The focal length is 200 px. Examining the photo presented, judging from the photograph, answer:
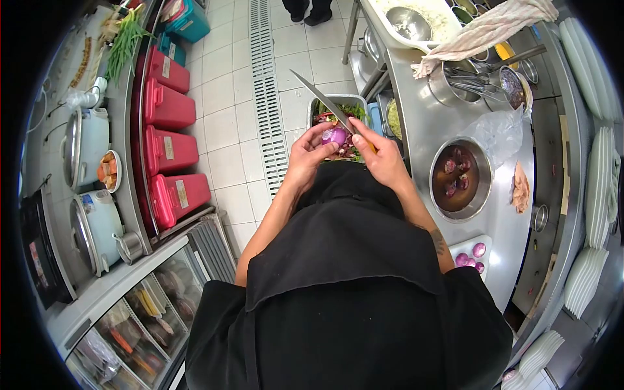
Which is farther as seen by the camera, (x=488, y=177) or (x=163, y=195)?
(x=163, y=195)

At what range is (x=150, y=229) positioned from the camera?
0.782 metres

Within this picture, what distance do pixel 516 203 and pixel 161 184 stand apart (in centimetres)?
173.8

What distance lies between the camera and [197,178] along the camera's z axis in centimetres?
123.8

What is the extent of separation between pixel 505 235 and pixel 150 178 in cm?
180.5

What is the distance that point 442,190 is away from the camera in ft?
1.661

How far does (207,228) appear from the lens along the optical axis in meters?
1.182

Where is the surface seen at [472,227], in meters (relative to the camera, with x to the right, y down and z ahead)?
(0.523, 0.099, 0.588)

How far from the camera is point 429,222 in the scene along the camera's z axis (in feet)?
1.166

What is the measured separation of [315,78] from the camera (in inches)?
48.19

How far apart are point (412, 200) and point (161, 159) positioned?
129.9 cm

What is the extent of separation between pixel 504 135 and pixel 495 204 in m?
0.266

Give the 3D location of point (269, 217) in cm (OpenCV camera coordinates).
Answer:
(-11.2, 3.3, 37.6)

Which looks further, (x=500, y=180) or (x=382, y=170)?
(x=500, y=180)

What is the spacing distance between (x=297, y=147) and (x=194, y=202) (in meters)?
1.111

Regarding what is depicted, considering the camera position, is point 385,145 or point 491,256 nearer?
point 385,145

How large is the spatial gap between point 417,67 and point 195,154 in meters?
1.552

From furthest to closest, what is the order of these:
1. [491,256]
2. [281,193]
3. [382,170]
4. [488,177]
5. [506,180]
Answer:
1. [491,256]
2. [506,180]
3. [488,177]
4. [281,193]
5. [382,170]

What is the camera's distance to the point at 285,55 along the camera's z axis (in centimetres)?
118.6

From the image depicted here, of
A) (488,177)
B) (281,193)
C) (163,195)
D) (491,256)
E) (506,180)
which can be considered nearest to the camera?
(281,193)

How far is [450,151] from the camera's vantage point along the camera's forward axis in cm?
48.3

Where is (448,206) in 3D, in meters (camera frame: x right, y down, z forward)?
(0.354, 0.020, 0.516)

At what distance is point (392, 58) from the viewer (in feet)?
1.539
